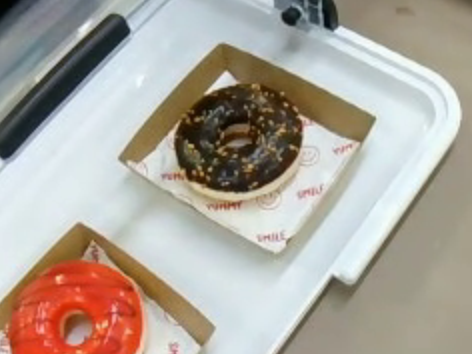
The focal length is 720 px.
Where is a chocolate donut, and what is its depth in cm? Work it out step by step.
Location: (241, 139)
Edges: (177, 158), (300, 125)
Apparent size = √((300 − 177)² + (158 − 125)²) = 127 px
Real size ≈ 9.1 cm
Distance = focal length × real size / apparent size = 720 × 9.1 / 127 = 51.6 cm
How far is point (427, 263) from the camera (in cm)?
50.0
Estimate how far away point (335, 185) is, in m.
0.516
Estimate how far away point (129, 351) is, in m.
0.446
